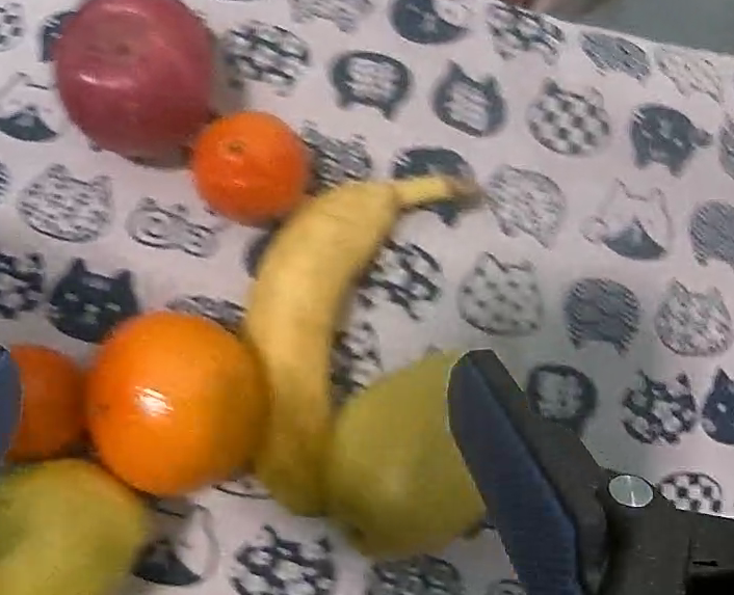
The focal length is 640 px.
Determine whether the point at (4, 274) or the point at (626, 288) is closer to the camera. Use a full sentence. The nearer to the camera, of the point at (4, 274) and the point at (626, 288), is the point at (4, 274).
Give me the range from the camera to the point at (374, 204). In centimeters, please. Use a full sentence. From the viewpoint of this photo, the point at (374, 204) is 26.6 cm away.
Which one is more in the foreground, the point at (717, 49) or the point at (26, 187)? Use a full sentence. Of the point at (717, 49) and the point at (26, 187), the camera is closer to the point at (26, 187).
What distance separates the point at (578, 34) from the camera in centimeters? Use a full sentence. The point at (578, 34) sits 29.9 cm from the camera.
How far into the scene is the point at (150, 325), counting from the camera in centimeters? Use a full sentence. The distance between the lens and the point at (150, 325) is 21.2 cm.
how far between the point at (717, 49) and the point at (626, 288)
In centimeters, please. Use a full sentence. As the crow flies, the point at (717, 49) to the point at (626, 288) is 53.1 cm.
